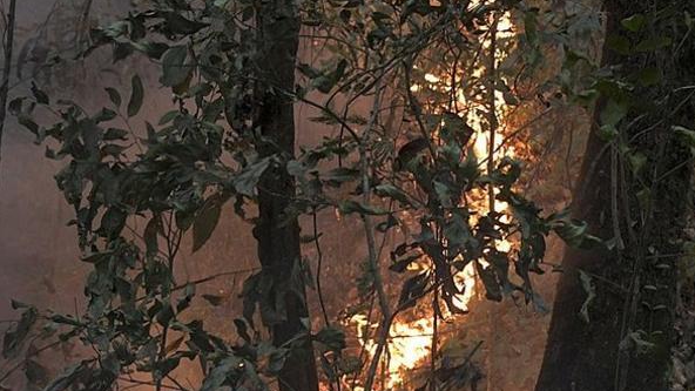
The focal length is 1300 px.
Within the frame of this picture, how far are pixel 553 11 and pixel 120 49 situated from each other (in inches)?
63.1

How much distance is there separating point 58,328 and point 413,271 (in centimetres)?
109

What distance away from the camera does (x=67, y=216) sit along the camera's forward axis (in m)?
4.11

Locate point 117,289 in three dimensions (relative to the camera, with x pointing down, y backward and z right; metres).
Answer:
(0.22, -3.07, -0.53)

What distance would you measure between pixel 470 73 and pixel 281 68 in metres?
0.58

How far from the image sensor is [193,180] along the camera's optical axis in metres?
2.87

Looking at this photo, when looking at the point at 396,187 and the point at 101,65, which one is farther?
the point at 101,65

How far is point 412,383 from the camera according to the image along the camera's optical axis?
181 inches

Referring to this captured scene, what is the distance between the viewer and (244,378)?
2914 millimetres

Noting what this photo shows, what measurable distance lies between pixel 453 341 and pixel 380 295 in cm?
173

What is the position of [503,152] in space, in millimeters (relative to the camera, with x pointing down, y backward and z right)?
(-161, -4753, 572)

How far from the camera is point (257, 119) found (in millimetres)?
3431

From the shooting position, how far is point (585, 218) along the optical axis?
3.96 meters

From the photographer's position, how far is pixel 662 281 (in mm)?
3611

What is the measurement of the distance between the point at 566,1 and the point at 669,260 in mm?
1233

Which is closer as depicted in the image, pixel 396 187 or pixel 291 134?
pixel 396 187

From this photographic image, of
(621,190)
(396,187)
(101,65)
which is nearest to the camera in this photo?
(396,187)

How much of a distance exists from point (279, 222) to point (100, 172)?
1.43 ft

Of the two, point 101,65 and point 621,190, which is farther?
point 101,65

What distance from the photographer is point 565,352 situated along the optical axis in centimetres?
408

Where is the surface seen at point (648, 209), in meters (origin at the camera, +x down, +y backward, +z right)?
(0.03, -3.17, 0.75)

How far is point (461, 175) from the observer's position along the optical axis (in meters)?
2.79

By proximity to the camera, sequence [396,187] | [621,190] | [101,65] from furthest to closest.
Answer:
[101,65] → [621,190] → [396,187]
